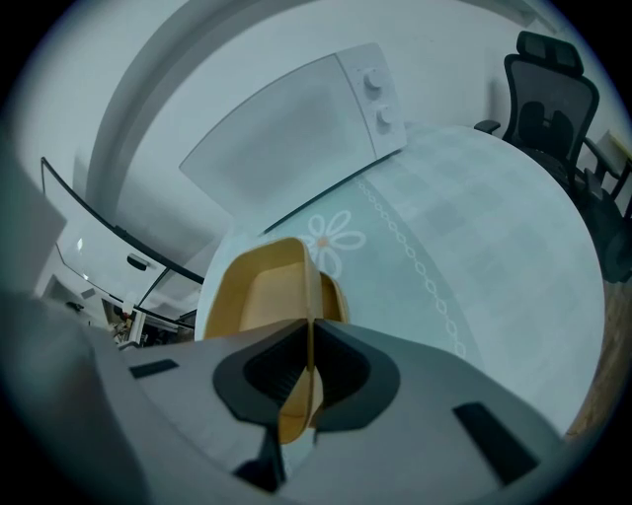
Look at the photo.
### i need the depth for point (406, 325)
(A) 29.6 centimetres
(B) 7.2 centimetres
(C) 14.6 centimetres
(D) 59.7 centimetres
(C)

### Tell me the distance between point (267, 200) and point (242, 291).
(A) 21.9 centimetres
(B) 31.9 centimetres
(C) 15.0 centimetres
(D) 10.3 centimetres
(A)

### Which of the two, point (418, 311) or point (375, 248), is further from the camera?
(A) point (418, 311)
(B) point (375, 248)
(B)

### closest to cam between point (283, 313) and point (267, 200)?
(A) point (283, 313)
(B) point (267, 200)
(A)

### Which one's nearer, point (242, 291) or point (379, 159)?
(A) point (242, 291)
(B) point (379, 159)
(A)

